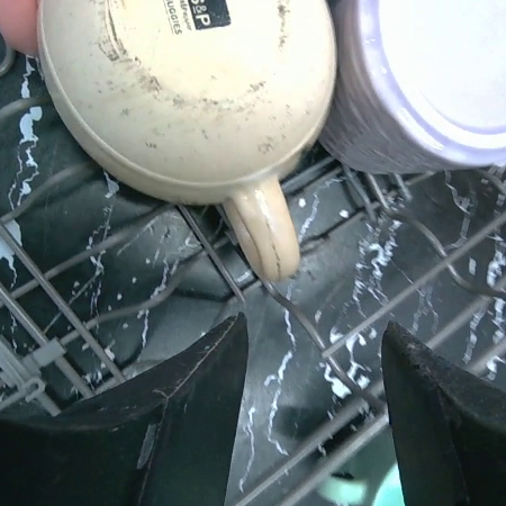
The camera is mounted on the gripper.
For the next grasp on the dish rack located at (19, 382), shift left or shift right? Left.
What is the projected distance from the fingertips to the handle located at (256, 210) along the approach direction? Roughly 1.5 in.
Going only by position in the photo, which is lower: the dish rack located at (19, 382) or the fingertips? The dish rack located at (19, 382).
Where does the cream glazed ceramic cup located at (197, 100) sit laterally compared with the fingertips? 1.3 in to the left.
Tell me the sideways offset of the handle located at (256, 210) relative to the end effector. 0.8 in to the left.
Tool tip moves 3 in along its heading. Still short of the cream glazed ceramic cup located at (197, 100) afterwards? No.
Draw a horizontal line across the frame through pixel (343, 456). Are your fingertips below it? No.
